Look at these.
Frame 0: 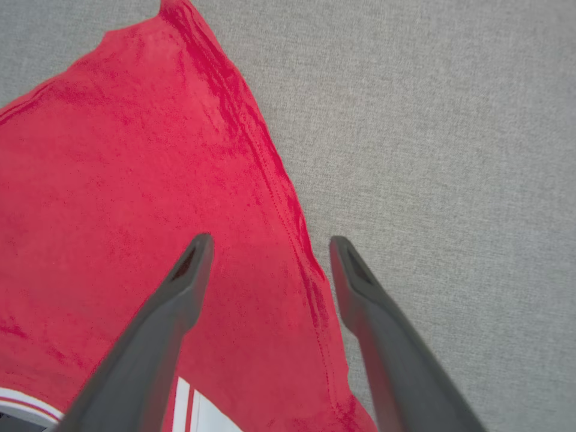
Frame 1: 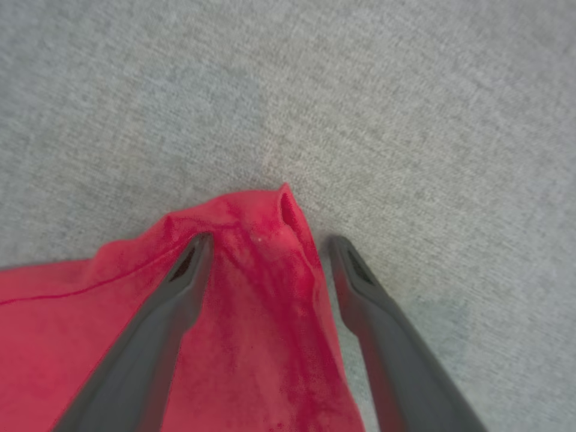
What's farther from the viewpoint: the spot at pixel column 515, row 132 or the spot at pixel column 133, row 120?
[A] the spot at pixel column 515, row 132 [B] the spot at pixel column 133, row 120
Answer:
A
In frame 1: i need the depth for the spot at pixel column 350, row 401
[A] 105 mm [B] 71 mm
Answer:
A
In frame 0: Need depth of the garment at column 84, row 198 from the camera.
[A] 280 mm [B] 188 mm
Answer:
B
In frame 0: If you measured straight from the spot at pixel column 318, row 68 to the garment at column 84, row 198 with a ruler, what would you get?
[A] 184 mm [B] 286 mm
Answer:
A
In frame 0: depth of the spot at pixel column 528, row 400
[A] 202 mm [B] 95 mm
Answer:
A
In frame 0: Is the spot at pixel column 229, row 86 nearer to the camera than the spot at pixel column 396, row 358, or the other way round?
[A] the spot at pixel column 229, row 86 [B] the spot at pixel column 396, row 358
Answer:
B
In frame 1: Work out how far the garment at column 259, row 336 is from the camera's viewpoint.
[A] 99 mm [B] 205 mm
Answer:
A
